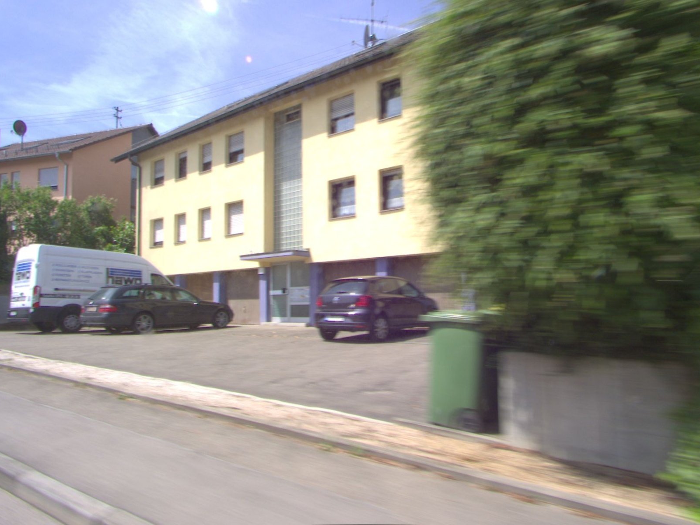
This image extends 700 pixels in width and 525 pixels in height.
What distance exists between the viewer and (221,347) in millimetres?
9290

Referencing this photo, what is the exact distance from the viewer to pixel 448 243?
10.1ft

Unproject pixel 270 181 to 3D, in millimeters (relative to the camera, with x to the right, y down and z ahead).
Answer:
(-3046, -2991, 16677)

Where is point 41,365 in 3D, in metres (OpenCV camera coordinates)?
(-4.96, 1.60, 7.03)

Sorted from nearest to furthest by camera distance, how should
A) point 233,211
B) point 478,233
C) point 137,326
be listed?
point 478,233 → point 137,326 → point 233,211

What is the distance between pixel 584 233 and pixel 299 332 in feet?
36.0

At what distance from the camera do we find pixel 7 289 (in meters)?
17.5

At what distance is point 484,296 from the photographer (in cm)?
307

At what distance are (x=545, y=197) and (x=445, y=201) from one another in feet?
2.39

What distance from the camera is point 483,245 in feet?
9.34

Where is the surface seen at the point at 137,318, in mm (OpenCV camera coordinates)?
(-6339, 1625, 13010)

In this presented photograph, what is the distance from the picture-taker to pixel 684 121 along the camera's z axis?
2133 mm

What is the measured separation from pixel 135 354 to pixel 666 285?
338 inches

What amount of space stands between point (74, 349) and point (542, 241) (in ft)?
31.1

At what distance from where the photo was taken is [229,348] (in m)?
9.07

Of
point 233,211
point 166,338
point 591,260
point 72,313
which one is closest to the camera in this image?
point 591,260

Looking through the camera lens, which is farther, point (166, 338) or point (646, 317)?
point (166, 338)

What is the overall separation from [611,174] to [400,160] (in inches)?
59.7

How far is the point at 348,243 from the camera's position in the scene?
14054 mm

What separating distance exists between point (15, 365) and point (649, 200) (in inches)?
319

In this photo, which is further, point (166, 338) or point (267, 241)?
point (267, 241)

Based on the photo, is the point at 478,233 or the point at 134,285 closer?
the point at 478,233

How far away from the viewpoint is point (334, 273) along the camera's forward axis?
14.9m
